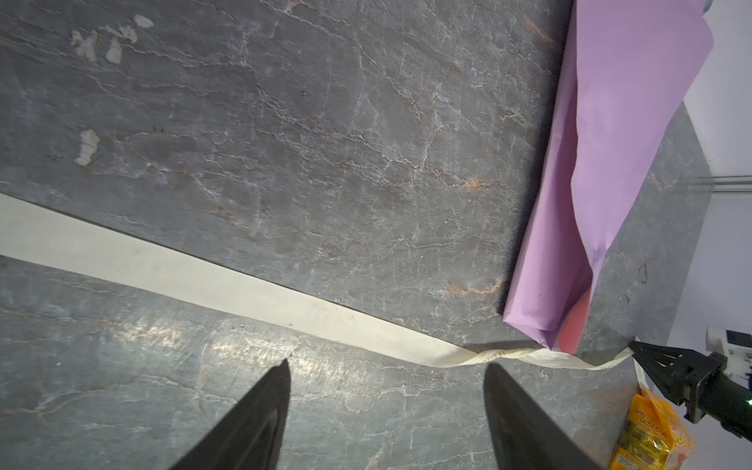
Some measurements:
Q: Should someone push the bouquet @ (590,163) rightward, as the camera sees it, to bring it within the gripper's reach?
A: No.
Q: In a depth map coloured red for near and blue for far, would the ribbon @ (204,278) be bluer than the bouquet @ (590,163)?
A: No.
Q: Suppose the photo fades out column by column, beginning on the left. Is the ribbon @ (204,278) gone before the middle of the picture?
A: Yes.
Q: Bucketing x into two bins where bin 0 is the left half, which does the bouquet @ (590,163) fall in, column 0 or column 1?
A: Column 1.
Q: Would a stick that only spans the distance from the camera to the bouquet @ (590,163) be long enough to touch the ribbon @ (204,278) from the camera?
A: Yes.
